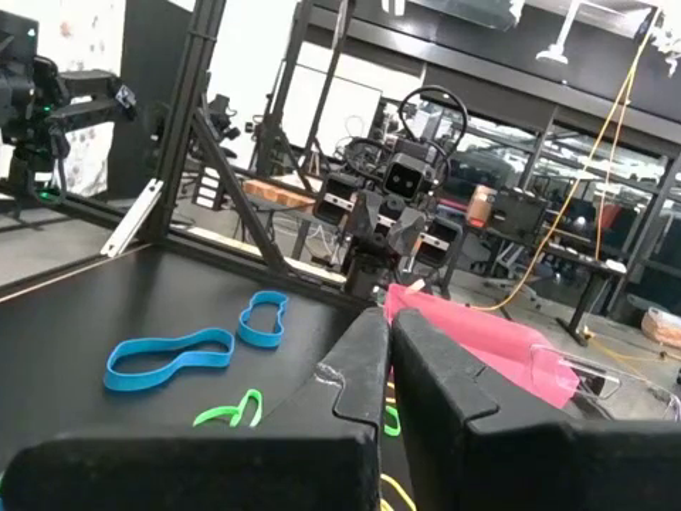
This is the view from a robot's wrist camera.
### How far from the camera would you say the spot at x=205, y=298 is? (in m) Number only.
0.619

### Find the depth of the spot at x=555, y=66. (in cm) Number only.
358.3

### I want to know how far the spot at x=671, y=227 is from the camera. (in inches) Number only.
142.7

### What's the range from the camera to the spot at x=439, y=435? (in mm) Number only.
68

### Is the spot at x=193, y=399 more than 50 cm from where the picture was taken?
no

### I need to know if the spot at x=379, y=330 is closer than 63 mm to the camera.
no

